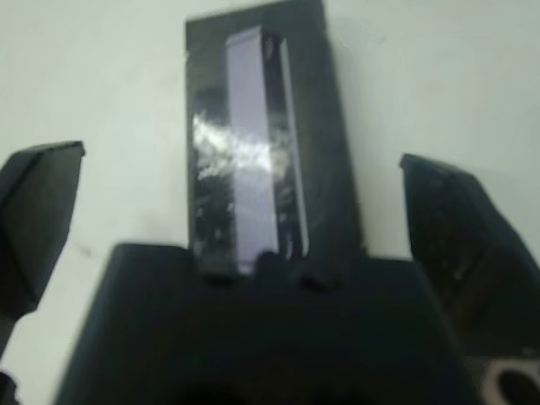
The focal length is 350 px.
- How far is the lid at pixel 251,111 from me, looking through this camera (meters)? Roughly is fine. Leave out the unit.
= 0.11
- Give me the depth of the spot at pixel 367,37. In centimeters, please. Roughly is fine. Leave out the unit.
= 14
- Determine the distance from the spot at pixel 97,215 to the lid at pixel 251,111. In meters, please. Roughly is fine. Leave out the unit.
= 0.08
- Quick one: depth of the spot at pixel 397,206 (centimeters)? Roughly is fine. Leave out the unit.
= 13
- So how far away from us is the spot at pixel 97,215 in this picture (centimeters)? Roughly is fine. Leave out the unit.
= 14
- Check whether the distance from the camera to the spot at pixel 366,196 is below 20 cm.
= yes
